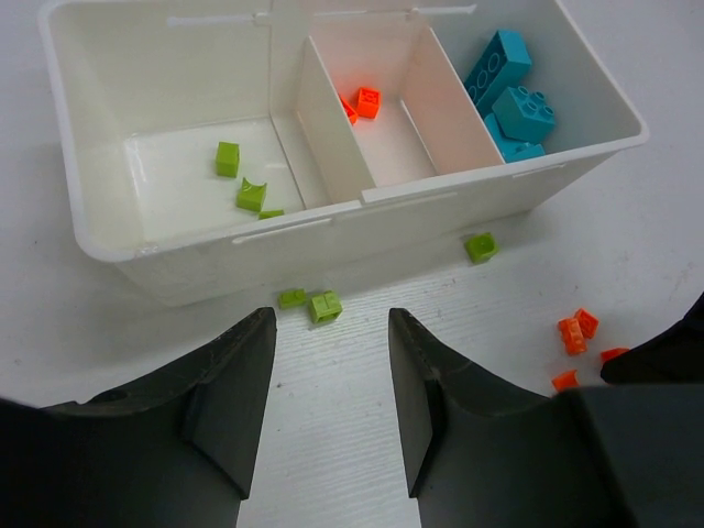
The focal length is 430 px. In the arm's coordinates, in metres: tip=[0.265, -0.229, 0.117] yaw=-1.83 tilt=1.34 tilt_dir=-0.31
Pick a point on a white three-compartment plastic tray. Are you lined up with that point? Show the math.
White three-compartment plastic tray: at (198, 259)
Where the gripper would land if lowered straight down: (301, 381)
Gap right in the picture ≈ -0.055 m
Gap up in the picture ≈ 0.037 m
Picture right, in the arm's axes = (cos(yaw), sin(yaw)) = (cos(-1.83), sin(-1.83)) = (-0.256, -0.967)
Picture up, in the arm's axes = (-sin(yaw), cos(yaw)) = (0.967, -0.256)
Move = gap right × picture right + gap up × picture up = -0.055 × (-0.256, -0.967) + 0.037 × (0.967, -0.256) = (0.050, 0.044) m
New position = tip + move = (0.265, -0.229) + (0.050, 0.044) = (0.315, -0.185) m
Distance to move = √(0.050² + 0.044²) = 0.067 m
Lined up (within 0.02 m)? 0.067 ≥ 0.02, so no
